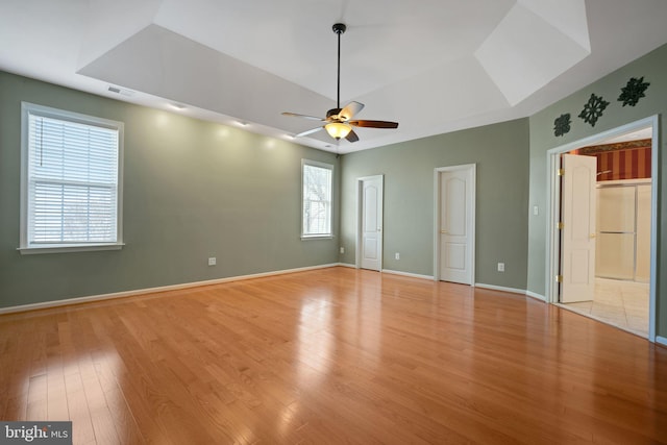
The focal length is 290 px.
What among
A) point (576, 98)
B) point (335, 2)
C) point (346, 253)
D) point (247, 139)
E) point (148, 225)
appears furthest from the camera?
point (346, 253)

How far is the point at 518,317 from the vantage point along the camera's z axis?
11.8 feet

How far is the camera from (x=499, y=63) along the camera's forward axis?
361 cm

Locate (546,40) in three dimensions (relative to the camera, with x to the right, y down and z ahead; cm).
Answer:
(223, -191, 302)

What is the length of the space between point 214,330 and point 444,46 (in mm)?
4170

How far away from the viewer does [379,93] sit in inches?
181

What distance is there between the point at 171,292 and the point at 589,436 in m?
5.01

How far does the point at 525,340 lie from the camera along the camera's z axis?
2.90 m

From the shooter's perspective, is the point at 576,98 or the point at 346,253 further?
the point at 346,253

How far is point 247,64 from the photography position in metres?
3.87

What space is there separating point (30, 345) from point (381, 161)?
615 centimetres

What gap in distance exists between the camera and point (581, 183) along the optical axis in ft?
13.9

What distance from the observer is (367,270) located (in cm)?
688

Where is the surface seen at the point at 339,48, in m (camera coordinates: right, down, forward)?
(0.07, -1.98, 3.28)

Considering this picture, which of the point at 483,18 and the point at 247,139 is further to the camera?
the point at 247,139

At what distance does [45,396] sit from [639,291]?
25.0 ft

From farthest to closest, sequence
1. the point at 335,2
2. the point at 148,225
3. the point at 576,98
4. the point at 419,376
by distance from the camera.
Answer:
the point at 148,225 > the point at 576,98 > the point at 335,2 > the point at 419,376

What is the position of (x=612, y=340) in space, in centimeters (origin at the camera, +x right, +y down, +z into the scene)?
(281, 119, 291)

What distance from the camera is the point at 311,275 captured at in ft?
20.1

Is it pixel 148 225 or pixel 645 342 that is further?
pixel 148 225

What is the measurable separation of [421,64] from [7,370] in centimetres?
516

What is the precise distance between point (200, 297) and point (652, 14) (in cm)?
578

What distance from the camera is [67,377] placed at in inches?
84.0
